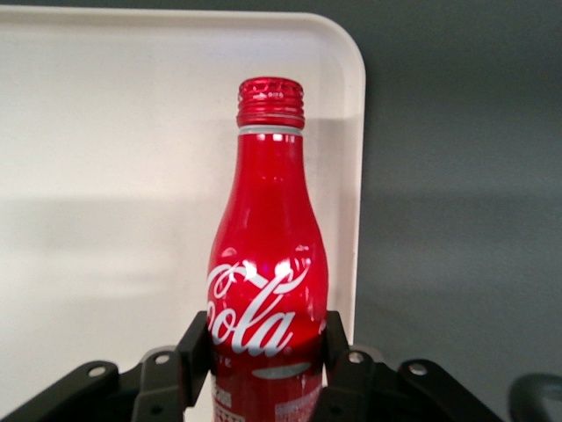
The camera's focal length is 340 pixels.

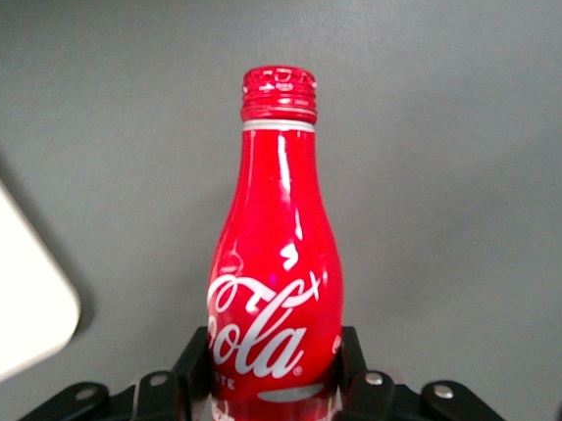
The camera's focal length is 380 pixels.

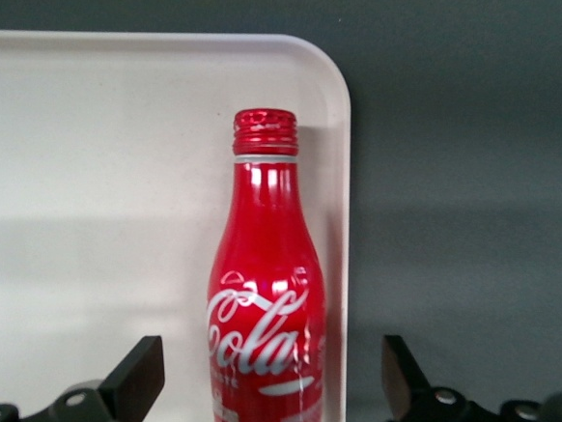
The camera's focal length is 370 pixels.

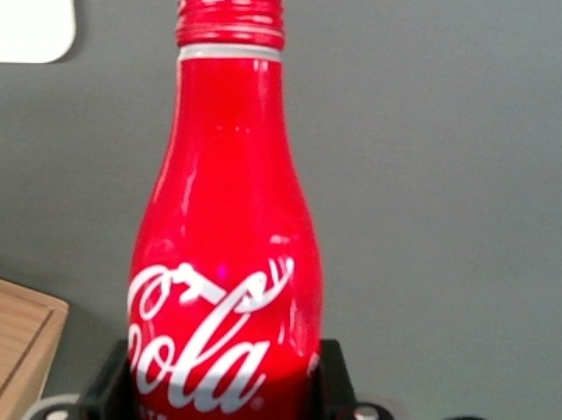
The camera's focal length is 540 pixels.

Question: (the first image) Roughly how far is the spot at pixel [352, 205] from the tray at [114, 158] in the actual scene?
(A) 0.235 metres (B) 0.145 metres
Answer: (B) 0.145 metres

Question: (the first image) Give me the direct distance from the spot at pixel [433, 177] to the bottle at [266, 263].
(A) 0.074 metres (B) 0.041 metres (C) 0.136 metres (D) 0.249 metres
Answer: (C) 0.136 metres

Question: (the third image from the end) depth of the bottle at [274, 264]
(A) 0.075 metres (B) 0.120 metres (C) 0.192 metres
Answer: (B) 0.120 metres

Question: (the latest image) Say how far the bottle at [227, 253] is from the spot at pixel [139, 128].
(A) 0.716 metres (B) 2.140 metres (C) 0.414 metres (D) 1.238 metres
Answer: (C) 0.414 metres

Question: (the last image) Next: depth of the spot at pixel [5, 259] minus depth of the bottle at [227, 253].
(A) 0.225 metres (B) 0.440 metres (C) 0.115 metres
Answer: (B) 0.440 metres

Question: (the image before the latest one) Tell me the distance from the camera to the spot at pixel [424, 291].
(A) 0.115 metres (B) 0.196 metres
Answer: (B) 0.196 metres

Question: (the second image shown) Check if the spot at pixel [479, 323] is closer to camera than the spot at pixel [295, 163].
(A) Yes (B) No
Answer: (B) No

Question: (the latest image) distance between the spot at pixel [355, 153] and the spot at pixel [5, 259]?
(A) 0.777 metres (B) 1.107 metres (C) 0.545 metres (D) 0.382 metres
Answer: (D) 0.382 metres

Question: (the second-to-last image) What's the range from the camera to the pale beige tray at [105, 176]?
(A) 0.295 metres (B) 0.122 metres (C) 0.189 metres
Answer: (C) 0.189 metres

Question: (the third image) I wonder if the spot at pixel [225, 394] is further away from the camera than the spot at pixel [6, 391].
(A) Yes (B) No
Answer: (B) No

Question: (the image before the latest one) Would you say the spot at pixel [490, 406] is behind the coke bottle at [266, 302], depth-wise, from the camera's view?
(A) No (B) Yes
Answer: (B) Yes

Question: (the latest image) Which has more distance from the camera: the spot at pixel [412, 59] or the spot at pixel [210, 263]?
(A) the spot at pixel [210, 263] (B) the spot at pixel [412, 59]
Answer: (B) the spot at pixel [412, 59]

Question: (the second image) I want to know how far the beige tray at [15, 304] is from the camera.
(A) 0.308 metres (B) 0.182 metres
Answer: (A) 0.308 metres

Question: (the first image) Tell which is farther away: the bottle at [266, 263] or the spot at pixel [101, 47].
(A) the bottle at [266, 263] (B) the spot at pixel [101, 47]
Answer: (B) the spot at pixel [101, 47]

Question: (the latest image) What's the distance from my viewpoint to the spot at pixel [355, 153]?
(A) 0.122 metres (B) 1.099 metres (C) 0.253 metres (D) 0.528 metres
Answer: (D) 0.528 metres

